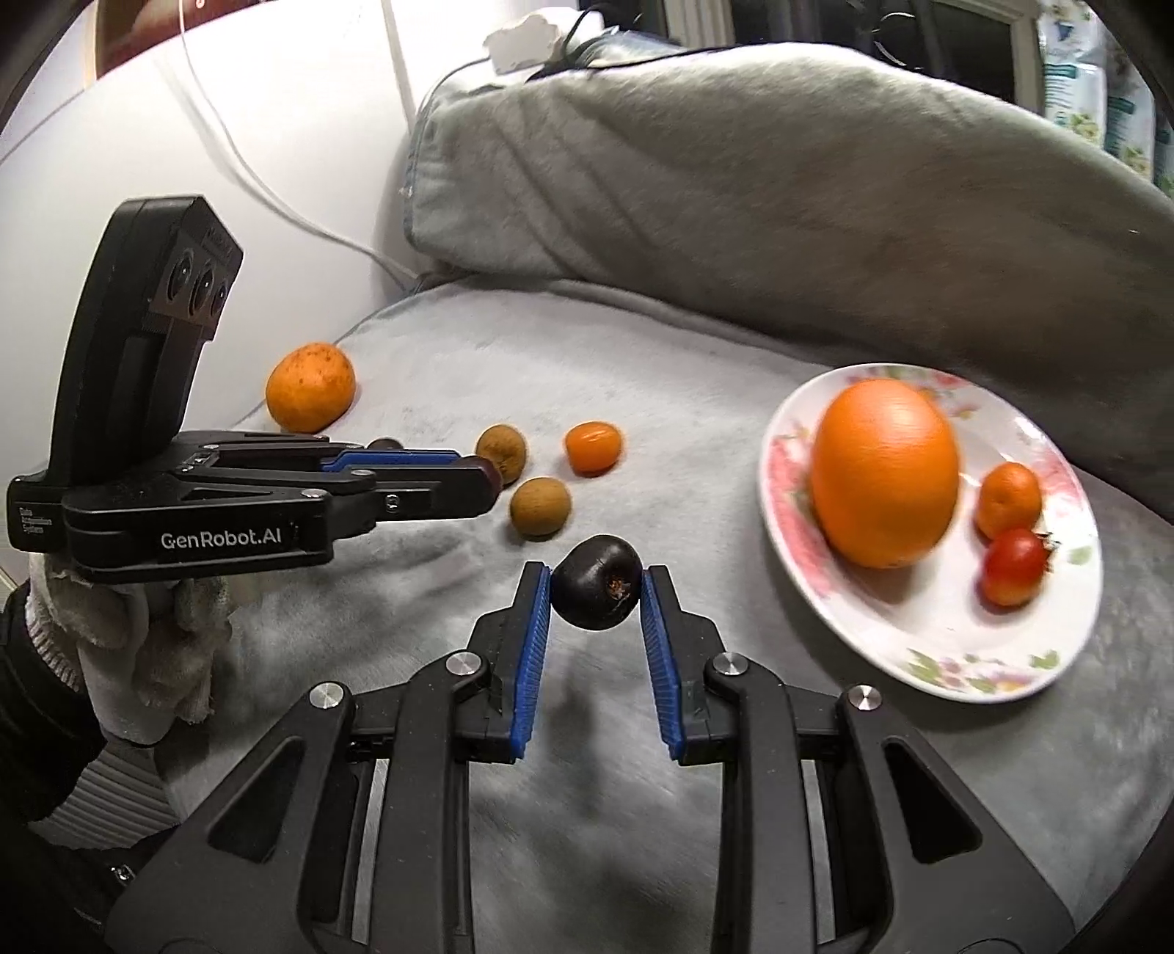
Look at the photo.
For my lab report, what is the width of the cherry tomato located at column 593, row 445? Use a full sentence. Answer: The cherry tomato located at column 593, row 445 is approximately 2.7 cm in width.
Guess how far the large orange located at column 886, row 448 is from the lens. Use a full sentence. Answer: The large orange located at column 886, row 448 has a depth from the camera of 12.6 cm.
depth from camera for the floral plate located at column 923, row 624
Use a full sentence. Answer: Along the camera's viewing axis, the floral plate located at column 923, row 624 is 13.1 cm out.
How far does the grey blanket located at column 593, row 839 lie from the point of view of this shot? Use a full sentence. Answer: As far as I can tell, the grey blanket located at column 593, row 839 is 10.2 cm from the camera.
